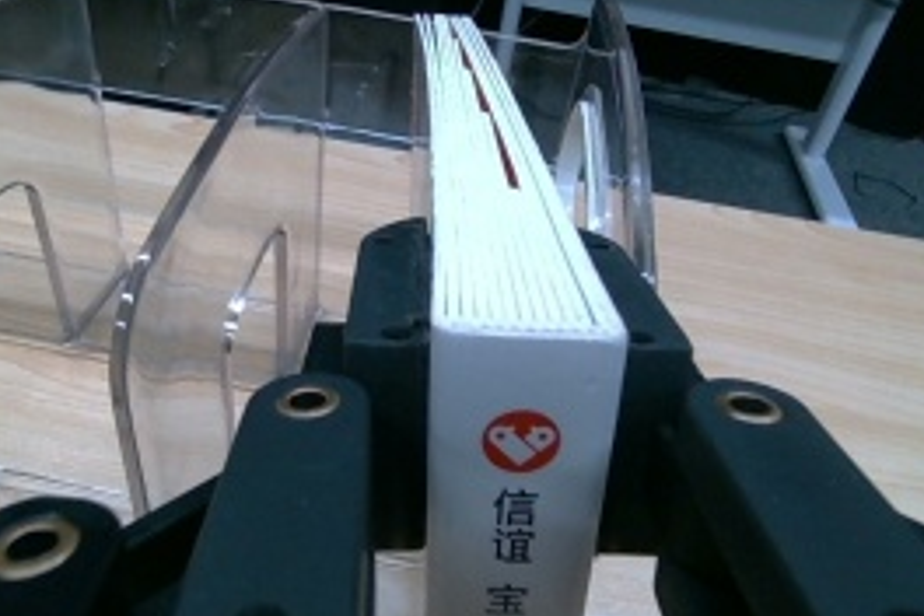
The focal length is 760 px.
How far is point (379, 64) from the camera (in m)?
0.23
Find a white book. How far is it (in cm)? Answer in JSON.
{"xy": [530, 341], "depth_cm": 7.0}
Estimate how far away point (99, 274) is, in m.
0.28
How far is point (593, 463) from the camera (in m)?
0.07
